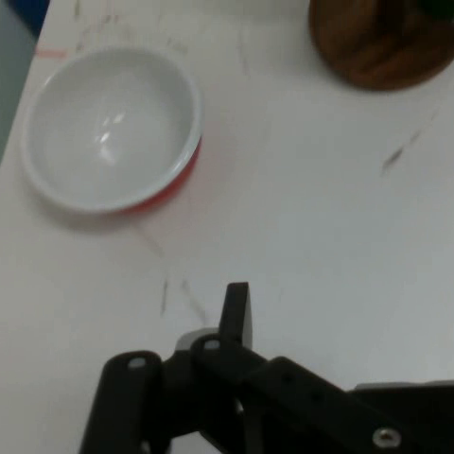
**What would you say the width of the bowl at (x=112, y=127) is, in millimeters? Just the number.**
143

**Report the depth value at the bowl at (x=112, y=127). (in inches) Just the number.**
19.6

